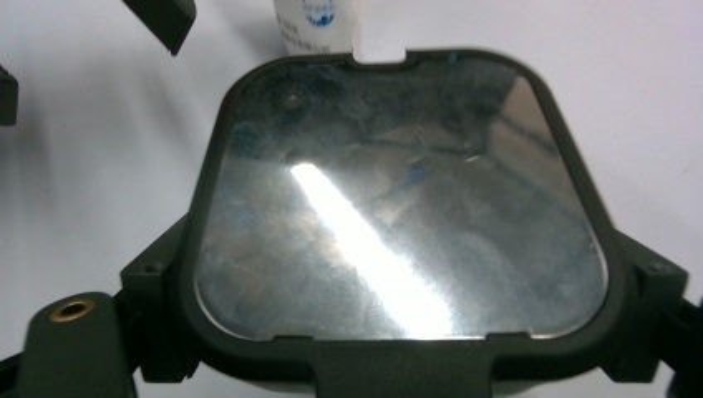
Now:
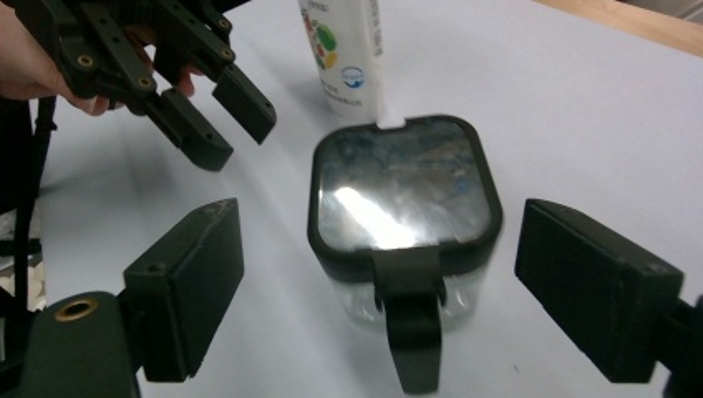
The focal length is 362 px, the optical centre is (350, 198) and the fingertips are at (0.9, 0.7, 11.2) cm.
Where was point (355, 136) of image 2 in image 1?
[309, 74]
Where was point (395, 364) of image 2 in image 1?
out of view
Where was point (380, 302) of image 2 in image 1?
out of view
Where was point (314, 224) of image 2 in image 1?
[187, 259]
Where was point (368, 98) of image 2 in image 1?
[340, 44]
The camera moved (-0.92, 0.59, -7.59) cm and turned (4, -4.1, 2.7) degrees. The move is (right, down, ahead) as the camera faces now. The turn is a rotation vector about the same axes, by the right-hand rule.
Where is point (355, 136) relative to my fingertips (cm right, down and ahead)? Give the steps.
Match in image 1: (309, 74)
Lens distortion: small
Without the rotation = (309, 74) rotated by (-4, 4.1, -2.7) degrees = (331, 104)
Disparity in y = 104 − 136 = -32 px
Pixels from centre = 104 − 198 = -94 px
Depth = (focal length × move down − pixels from centre × move ahead) / disparity = (362 × 0.59 − (-94) × (-7.59)) / (-32) = (213.58 − 713.46) / (-32) = -499.88 / (-32) = 15.6 cm
Right of the camera = (x − centre x) × depth / focal length = (355 − 350) × 15.6 / 362 = 0.2 cm
Down from the camera = (y − centre y) × depth / focal length = (136 − 198) × 15.6 / 362 = -2.7 cm
Offset = (right, down, depth) − fingertips = (0.2, -2.7, 15.6) − (0.9, 0.7, 11.2) = (-0.7, -3.4, 4.4) cm
Between the fingers? no
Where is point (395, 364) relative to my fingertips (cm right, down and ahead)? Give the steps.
Match in image 1: out of view, so can't triangulate
Depth by eye ≈ 13.0 cm
Right of the camera = (x − centre x) × depth / focal length = (395 − 350) × 13.0 / 362 = 1.6 cm
Down from the camera = (y − centre y) × depth / focal length = (364 − 198) × 13.0 / 362 = 6.0 cm
Offset = (right, down, depth) − fingertips = (1.6, 6.0, 13.0) − (0.9, 0.7, 11.2) = (0.7, 5.3, 1.8) cm
Between the fingers? no
